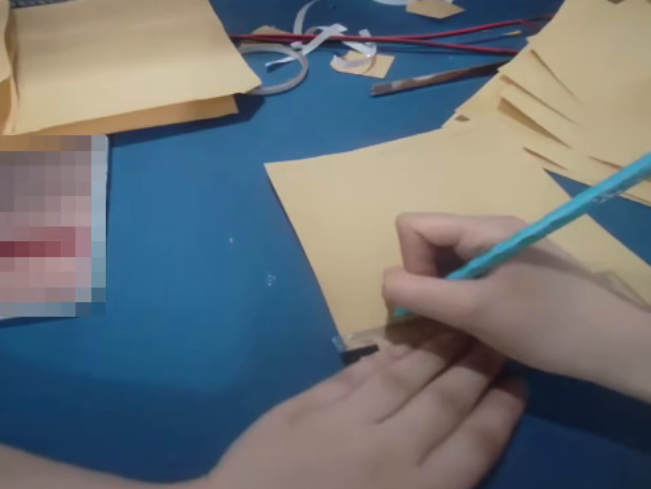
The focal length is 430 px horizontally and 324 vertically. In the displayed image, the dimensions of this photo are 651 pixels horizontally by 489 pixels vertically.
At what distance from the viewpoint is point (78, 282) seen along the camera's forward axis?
0.230m

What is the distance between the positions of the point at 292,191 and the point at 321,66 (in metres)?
0.180

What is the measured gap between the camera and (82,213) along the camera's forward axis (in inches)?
9.87

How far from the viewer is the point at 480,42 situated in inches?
14.66

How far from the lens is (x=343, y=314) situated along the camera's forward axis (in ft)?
0.826

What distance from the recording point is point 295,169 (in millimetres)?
278

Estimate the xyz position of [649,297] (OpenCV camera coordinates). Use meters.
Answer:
(0.163, 0.031, 0.271)

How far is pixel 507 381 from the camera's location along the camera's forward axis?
240 millimetres

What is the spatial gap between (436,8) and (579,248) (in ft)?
1.091

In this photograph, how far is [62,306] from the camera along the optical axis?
23.3cm

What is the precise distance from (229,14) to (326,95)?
194 millimetres

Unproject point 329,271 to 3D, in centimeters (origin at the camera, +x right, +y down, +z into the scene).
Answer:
(0.1, 1.8, 25.8)

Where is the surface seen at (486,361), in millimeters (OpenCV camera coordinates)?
(71, 67, 239)

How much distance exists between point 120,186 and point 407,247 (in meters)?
0.198

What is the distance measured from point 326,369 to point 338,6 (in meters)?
0.435

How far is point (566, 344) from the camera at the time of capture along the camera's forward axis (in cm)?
20.2

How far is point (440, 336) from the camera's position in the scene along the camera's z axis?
24.9cm
